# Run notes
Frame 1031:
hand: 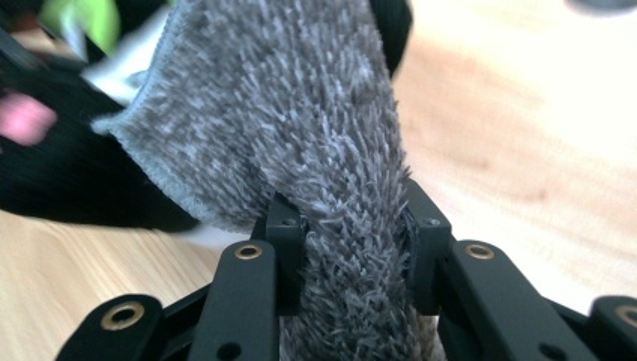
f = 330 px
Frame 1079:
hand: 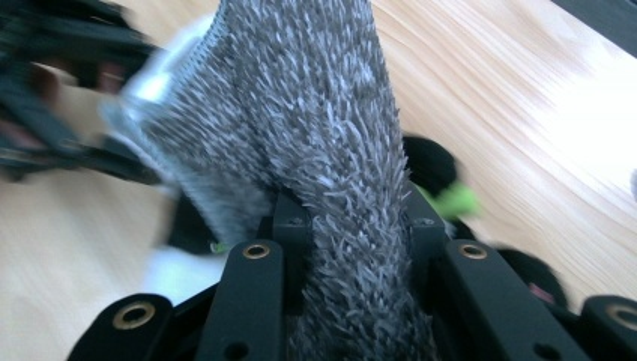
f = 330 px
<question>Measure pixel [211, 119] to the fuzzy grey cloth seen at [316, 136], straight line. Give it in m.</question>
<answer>0.035m</answer>
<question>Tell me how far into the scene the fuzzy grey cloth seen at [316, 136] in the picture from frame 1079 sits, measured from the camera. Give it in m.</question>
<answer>0.083m</answer>
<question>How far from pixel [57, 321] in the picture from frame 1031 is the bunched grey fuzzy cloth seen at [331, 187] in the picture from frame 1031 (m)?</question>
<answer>0.235m</answer>
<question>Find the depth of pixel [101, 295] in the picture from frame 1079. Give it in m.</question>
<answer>0.214m</answer>
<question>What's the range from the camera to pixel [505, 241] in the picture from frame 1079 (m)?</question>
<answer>0.218m</answer>
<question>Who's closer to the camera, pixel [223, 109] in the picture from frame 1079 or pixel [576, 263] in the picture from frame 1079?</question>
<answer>pixel [223, 109] in the picture from frame 1079</answer>
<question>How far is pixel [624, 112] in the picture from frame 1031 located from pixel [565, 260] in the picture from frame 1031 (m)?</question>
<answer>0.099m</answer>
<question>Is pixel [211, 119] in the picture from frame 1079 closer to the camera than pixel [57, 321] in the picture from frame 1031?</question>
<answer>yes</answer>
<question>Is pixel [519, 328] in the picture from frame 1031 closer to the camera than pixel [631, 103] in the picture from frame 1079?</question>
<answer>yes</answer>
